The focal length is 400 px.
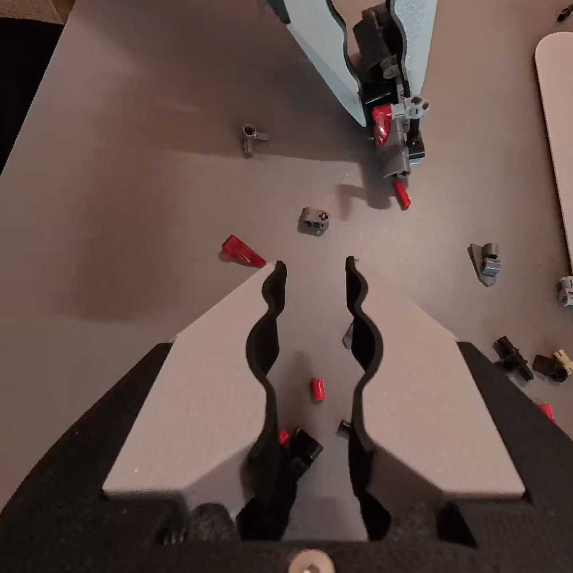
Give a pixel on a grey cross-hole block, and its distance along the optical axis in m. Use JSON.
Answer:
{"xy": [313, 220], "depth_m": 0.206}

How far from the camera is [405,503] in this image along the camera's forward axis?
0.066 metres

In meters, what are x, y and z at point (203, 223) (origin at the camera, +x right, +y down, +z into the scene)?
(-0.042, -0.032, 0.212)

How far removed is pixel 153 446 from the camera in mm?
70

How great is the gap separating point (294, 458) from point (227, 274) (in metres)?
0.092

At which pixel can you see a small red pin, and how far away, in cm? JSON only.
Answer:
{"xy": [317, 388], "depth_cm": 17.6}

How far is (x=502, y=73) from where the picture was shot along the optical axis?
259 mm

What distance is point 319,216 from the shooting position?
8.22 inches

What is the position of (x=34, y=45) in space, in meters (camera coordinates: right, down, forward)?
(-0.202, -0.194, 0.349)

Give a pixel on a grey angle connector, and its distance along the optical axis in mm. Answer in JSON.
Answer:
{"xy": [251, 138], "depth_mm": 224}

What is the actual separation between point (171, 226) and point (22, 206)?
7.4cm

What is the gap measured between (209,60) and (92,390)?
0.201 metres

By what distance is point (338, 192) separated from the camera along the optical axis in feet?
0.726

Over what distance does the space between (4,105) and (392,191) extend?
10.50 inches

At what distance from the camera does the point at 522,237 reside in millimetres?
214

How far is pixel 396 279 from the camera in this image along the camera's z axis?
0.203 m

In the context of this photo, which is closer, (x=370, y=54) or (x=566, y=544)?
(x=566, y=544)

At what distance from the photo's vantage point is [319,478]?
0.168 m
